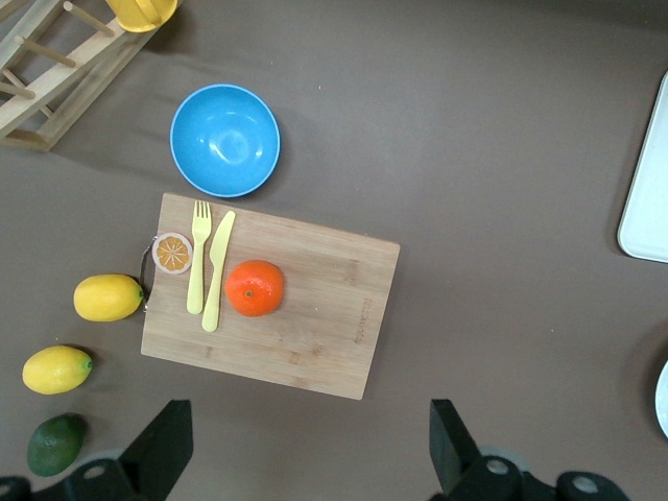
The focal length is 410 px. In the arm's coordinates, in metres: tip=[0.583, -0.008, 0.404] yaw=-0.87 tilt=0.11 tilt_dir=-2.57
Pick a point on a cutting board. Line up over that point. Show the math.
Cutting board: pixel (314, 344)
Spot straight below the gripper: (334, 241)
Gap right in the picture ≈ -0.030 m
Gap up in the picture ≈ -0.151 m
Picture right, in the arm's axes = (cos(yaw), sin(yaw)) = (cos(-0.87), sin(-0.87)) = (0.645, -0.764)
Picture up, in the arm's axes = (-sin(yaw), cos(yaw)) = (0.764, 0.645)
Move = gap right * picture right + gap up * picture up = -0.030 * (0.645, -0.764) + (-0.151) * (0.764, 0.645) = (-0.135, -0.074) m
New position = tip + move = (0.583, -0.008) + (-0.135, -0.074) = (0.448, -0.082) m
Distance to move = sqrt((-0.135)^2 + (-0.074)^2) = 0.154 m
Lined up already (within 0.02 m)? 0.154 >= 0.02, so no
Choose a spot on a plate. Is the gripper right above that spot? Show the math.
Plate: pixel (223, 136)
Spot straight below the gripper: (334, 241)
Gap right in the picture ≈ -0.143 m
Gap up in the picture ≈ 0.143 m
Picture right, in the arm's axes = (cos(yaw), sin(yaw)) = (cos(-0.87), sin(-0.87)) = (0.645, -0.764)
Picture up, in the arm's axes = (-sin(yaw), cos(yaw)) = (0.764, 0.645)
Move = gap right * picture right + gap up * picture up = -0.143 * (0.645, -0.764) + 0.143 * (0.764, 0.645) = (0.017, 0.201) m
New position = tip + move = (0.583, -0.008) + (0.017, 0.201) = (0.600, 0.193) m
Distance to move = sqrt(0.017^2 + 0.201^2) = 0.202 m
Lined up (within 0.02 m)? 0.202 >= 0.02, so no
